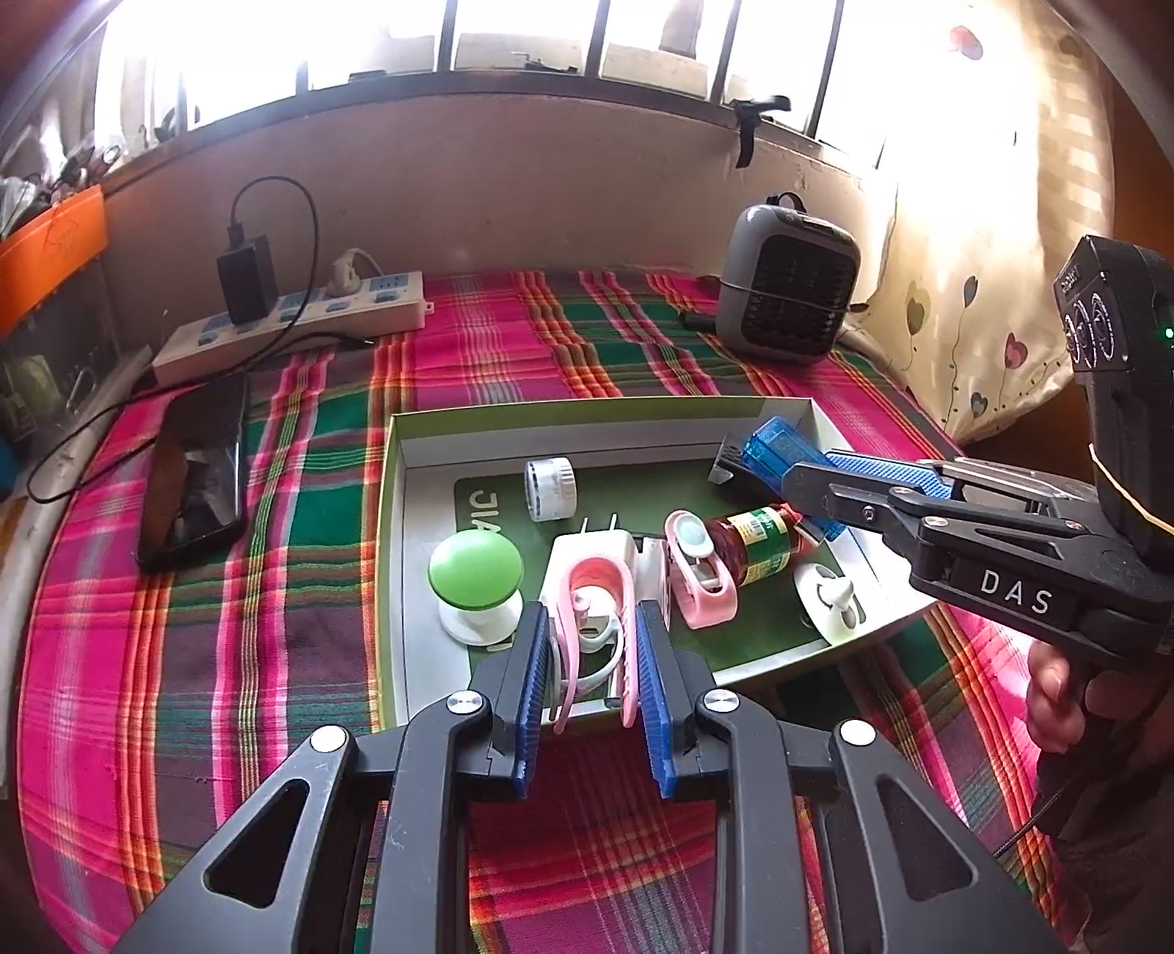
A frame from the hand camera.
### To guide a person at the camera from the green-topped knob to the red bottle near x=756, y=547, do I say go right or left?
right

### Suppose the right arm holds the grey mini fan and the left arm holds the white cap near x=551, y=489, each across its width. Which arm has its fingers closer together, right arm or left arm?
left arm

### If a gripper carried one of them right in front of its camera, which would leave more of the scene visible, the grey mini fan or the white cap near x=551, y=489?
the white cap

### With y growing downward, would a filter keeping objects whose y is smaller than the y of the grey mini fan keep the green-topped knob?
no

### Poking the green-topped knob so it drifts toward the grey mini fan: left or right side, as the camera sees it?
left

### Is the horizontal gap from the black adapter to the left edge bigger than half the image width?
no

